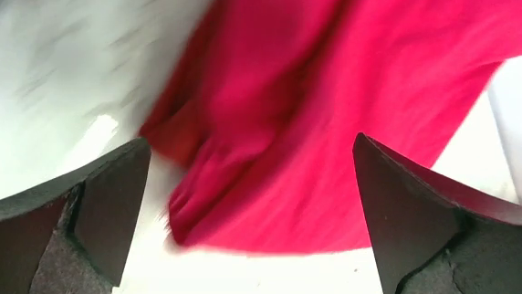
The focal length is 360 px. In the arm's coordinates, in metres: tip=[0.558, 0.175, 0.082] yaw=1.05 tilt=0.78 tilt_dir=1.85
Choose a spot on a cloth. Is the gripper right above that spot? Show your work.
Cloth: at (375, 1)
Going straight down, the gripper lands at: (217, 127)
Offset right in the image: about 0.099 m
Offset up in the image: about 0.053 m
Image right, in the arm's axes = (cos(yaw), sin(yaw)) = (cos(1.05), sin(1.05)) = (0.498, 0.867)
Image up, in the arm's axes = (-sin(yaw), cos(yaw)) = (-0.867, 0.498)
Move = offset right * image right + offset up * image up = 0.099 * (0.498, 0.867) + 0.053 * (-0.867, 0.498) = (0.003, 0.112) m
Target = tip + move = (0.558, 0.175) + (0.003, 0.112) = (0.561, 0.287) m
Distance to move = sqrt(0.003^2 + 0.112^2) = 0.112 m
Lined up (within 0.02 m)? 0.112 >= 0.02, so no
